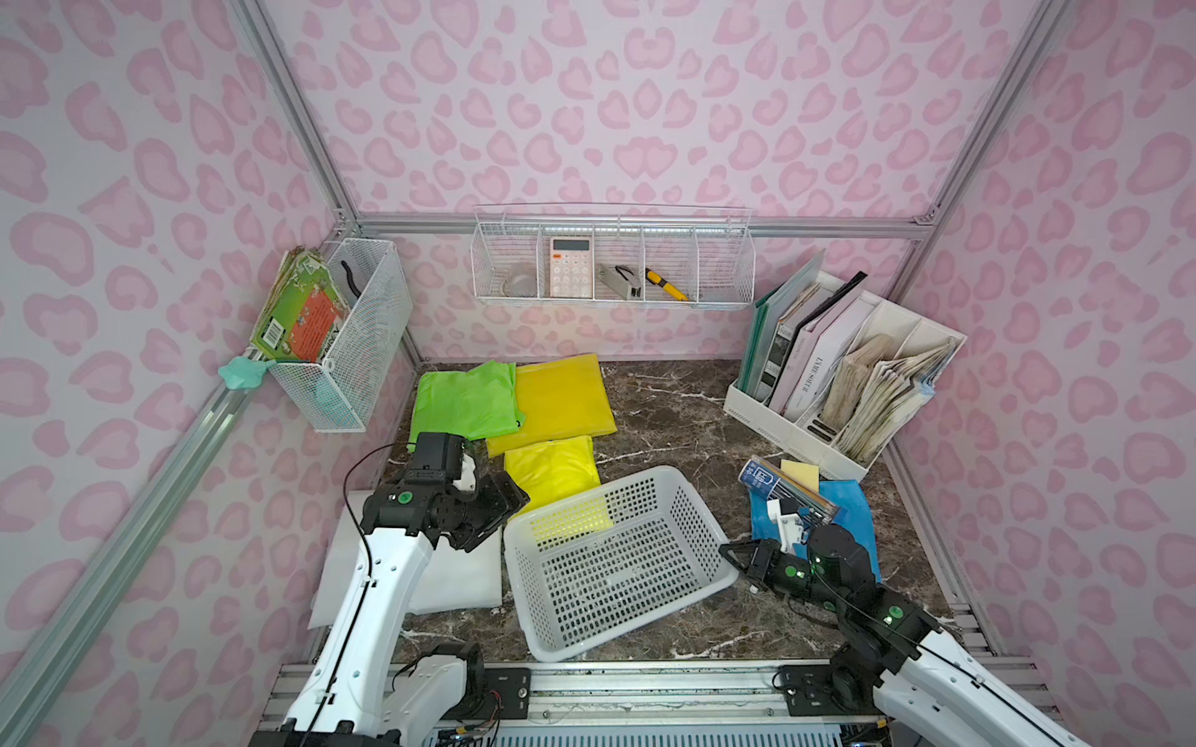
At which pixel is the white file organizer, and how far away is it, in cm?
(823, 355), 90.7 cm
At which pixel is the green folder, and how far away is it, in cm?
(769, 307), 88.2 cm
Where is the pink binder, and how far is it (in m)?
(823, 345), 0.903 m
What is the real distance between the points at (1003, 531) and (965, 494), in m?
0.10
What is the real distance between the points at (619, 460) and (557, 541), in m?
0.23
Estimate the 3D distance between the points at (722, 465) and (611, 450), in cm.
24.8
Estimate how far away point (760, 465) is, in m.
0.94
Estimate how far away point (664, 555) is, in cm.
87.8
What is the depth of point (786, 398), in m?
1.02
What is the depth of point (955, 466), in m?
0.95
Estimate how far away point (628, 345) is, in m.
1.24
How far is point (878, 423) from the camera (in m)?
0.91
